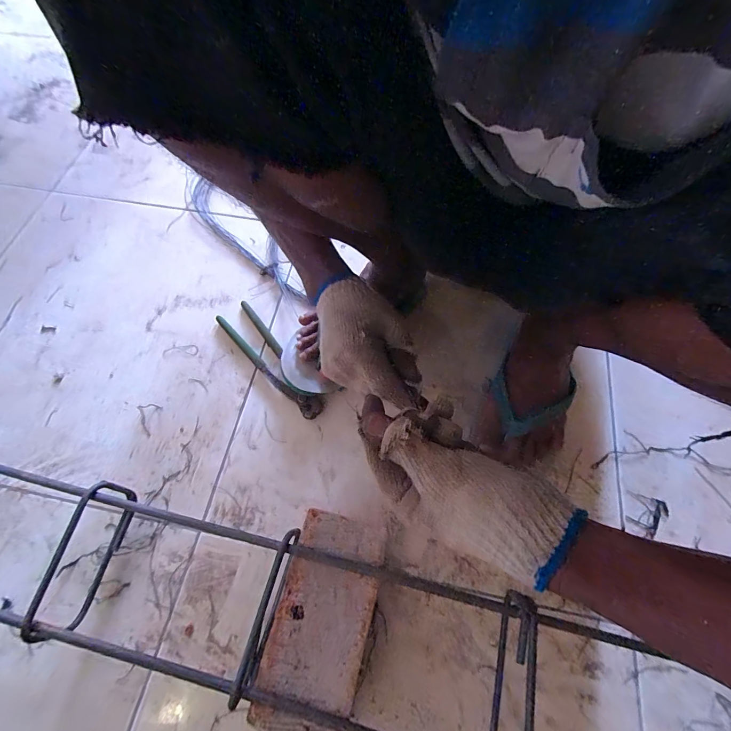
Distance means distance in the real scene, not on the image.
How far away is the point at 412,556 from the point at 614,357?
39.4 centimetres

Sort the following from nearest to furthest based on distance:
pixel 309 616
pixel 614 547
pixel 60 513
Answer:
pixel 614 547 → pixel 309 616 → pixel 60 513

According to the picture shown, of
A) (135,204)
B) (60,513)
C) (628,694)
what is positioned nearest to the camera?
(628,694)

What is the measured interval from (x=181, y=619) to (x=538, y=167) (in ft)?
1.731

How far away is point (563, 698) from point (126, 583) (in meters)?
0.486

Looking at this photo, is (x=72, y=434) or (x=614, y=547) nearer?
(x=614, y=547)

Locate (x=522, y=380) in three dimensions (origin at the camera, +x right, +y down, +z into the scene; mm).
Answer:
(200, 19, 454)

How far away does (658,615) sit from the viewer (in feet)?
0.634

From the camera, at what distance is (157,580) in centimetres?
40.8

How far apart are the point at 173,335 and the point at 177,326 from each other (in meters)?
0.017

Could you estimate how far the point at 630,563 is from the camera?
0.212 meters

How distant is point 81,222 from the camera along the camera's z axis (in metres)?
0.626

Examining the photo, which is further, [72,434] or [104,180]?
[104,180]

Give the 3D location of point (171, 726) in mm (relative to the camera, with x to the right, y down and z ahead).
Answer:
(-193, 359, 354)

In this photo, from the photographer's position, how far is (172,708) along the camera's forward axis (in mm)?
358

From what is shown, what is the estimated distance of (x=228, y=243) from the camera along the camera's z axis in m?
0.615

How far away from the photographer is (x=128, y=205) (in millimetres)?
649

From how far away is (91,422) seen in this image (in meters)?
0.478

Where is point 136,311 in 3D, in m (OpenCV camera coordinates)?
(-0.359, -0.084, 0.560)

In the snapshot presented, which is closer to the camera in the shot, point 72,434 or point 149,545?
point 149,545

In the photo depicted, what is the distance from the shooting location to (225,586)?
40.6cm

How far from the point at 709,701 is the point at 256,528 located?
50.6 cm

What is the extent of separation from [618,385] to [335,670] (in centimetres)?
48.7
